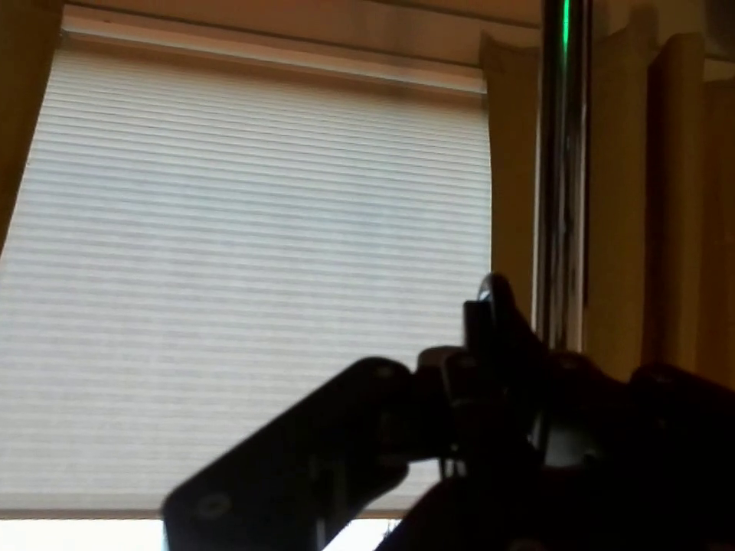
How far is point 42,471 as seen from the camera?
96.2cm

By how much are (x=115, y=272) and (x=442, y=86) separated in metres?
0.757

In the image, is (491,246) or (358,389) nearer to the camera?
(358,389)

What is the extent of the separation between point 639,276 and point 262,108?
812 millimetres

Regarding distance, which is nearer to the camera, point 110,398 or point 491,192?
point 110,398

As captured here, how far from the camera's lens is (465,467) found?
0.287 feet

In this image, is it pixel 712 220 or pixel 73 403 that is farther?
pixel 712 220

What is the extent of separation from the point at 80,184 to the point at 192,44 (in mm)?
347

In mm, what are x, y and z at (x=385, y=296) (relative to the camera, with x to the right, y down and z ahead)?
(36, 42, 1118)

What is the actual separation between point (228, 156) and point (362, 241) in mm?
308

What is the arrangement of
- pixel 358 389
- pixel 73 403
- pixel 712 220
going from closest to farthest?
pixel 358 389 < pixel 73 403 < pixel 712 220

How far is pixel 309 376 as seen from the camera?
1.066 meters

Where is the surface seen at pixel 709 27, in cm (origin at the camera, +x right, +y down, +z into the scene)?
(89.9, -65.2, 145.4)

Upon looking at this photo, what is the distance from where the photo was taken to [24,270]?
99.8cm

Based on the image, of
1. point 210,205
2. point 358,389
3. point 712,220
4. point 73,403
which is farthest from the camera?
point 712,220

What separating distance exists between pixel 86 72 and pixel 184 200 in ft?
0.995

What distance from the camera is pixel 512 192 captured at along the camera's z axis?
1.133 meters

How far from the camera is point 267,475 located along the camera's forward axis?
0.296 ft

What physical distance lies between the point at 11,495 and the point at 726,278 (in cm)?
141.6

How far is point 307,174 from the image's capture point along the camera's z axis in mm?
1125

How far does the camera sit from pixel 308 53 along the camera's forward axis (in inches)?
45.67

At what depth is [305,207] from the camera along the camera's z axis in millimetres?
1114

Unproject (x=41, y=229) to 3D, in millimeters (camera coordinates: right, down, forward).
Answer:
(-576, -81, 1014)
